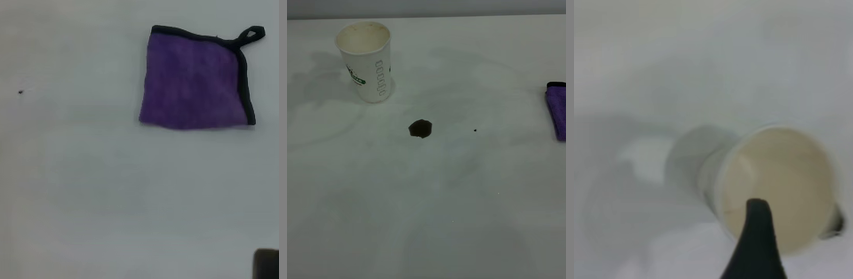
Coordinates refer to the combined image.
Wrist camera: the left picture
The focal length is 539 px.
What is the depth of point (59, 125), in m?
0.547
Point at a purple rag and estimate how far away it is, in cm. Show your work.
Position in the image: (196, 78)
Endpoints: (145, 77), (247, 77)
Span in the image = 247 - 145 = 102 px
Real span ≈ 10.8 cm
Depth = focal length * real span / span in the image = 539 * 10.8 / 102 = 57.1 cm
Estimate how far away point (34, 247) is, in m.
0.483
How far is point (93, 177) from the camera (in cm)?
51.8
